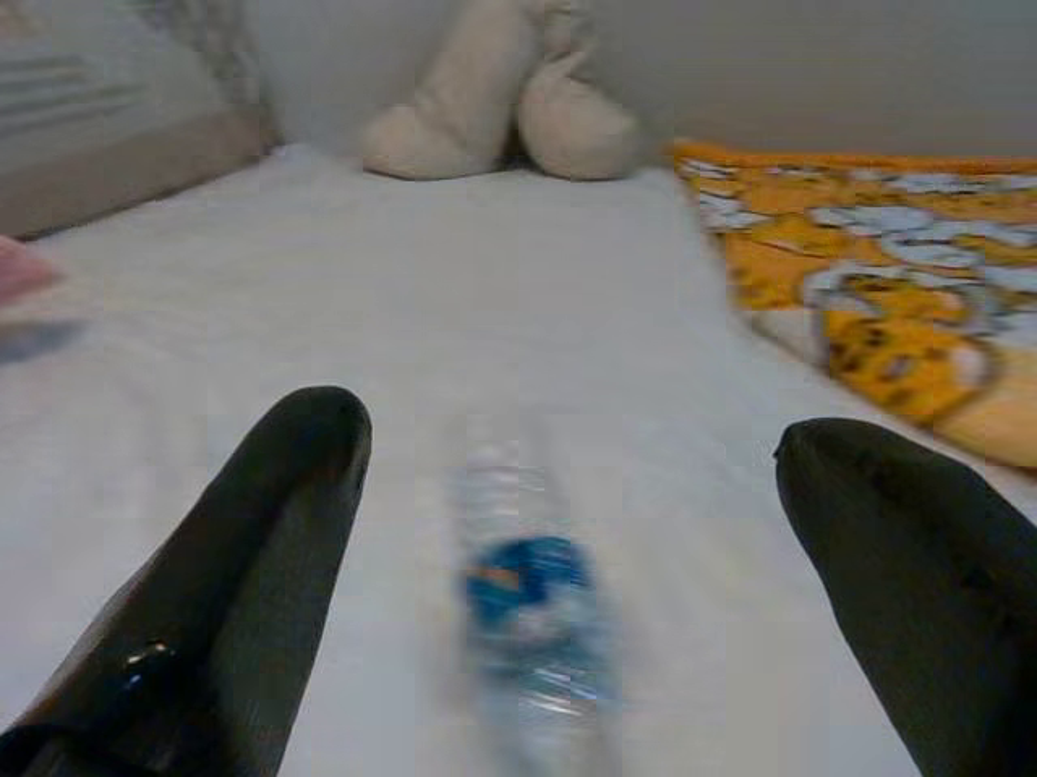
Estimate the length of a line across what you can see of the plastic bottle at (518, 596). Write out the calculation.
Physical size ≈ 5.0 cm
Opposite edges: (467, 601), (595, 590)
Size in the image = √((595 - 467)² + (601 - 590)²) = 128 px
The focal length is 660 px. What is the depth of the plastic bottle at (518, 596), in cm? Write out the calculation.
Distance from the camera = focal length × physical size / size in the image = 660 × 5.0 / 128 = 25.8 cm
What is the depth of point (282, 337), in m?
0.52
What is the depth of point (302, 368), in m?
0.47
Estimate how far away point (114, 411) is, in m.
0.41
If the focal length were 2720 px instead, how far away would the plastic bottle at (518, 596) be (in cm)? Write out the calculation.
Distance from the camera = focal length × physical size / size in the image = 2720 × 5.0 / 128 = 106.2 cm
